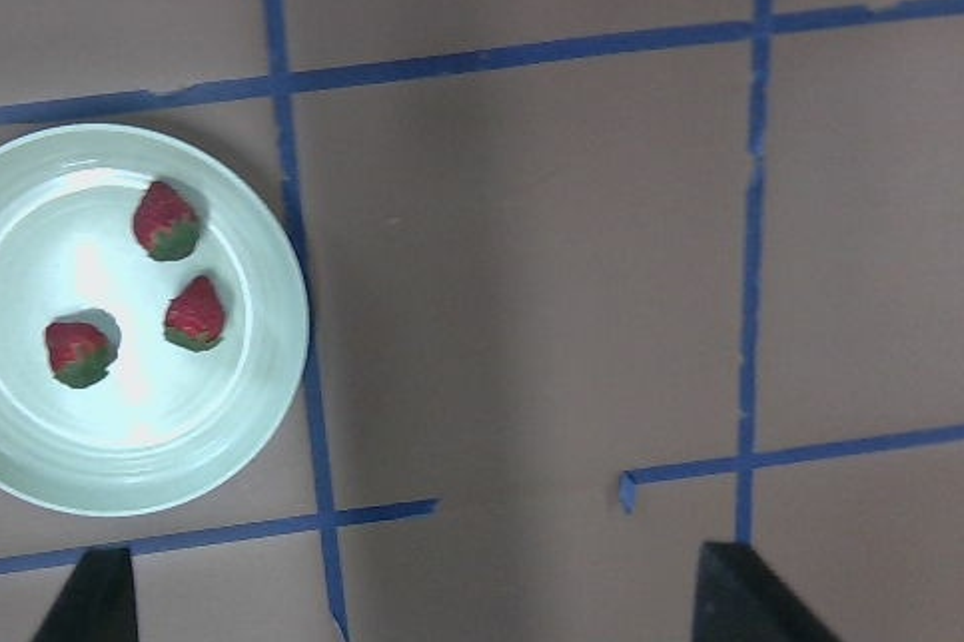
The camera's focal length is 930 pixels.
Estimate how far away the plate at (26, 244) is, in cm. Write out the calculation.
Physical size ≈ 19.7 cm
Edge pixels: (102, 124), (102, 513)
Apparent size = 513 − 124 = 389 px
Depth = focal length × physical size / apparent size = 930 × 19.7 / 389 = 47.1 cm
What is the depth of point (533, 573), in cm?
53.9
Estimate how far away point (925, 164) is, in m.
0.486
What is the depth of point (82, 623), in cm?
11.8
